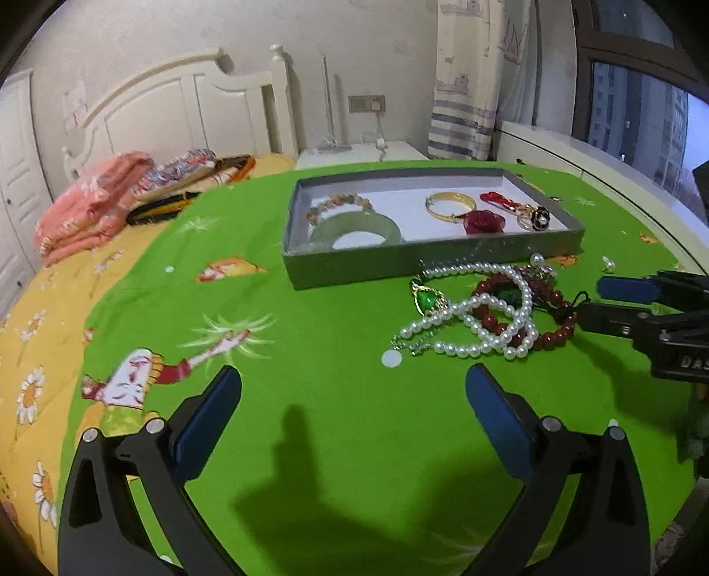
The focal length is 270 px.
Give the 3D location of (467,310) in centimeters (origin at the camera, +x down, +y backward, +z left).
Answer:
(1.3, -17.3, -7.7)

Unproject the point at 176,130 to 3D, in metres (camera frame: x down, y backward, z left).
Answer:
(-0.806, -0.979, 0.886)

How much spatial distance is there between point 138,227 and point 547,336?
3.930 feet

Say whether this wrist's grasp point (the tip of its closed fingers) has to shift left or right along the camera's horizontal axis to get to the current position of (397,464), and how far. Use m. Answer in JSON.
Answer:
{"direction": "right", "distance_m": 0.022}

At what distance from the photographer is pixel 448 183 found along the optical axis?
0.331 metres

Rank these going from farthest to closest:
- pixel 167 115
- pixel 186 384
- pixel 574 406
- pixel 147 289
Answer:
1. pixel 167 115
2. pixel 147 289
3. pixel 186 384
4. pixel 574 406

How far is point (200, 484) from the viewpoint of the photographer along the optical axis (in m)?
0.103

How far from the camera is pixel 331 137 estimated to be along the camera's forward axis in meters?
1.151

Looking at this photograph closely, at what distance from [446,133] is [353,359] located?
1.053m

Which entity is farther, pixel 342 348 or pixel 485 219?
pixel 485 219

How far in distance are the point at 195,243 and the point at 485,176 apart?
0.389 metres

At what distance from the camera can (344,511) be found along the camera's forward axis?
0.097m

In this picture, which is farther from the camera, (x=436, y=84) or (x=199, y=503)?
(x=436, y=84)

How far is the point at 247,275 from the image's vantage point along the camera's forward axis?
0.743 feet

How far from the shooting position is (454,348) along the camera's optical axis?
155 mm

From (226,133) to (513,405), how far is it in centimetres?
142.9

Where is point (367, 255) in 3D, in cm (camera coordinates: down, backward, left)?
(-2.6, -19.4, -1.0)

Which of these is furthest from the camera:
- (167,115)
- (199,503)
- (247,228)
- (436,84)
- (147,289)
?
(167,115)

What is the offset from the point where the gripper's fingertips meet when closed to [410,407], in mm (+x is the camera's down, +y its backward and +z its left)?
(27, -5, -31)

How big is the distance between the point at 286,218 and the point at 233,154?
1213 millimetres

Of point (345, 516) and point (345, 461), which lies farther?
point (345, 461)

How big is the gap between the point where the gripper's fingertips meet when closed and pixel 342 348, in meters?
0.038

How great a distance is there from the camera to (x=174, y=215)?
0.789 metres

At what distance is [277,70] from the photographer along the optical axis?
870mm

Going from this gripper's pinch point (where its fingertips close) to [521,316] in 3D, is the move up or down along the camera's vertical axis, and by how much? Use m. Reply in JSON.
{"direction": "up", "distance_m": 0.019}

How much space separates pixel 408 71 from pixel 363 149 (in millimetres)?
482

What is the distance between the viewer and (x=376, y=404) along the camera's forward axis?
139 mm
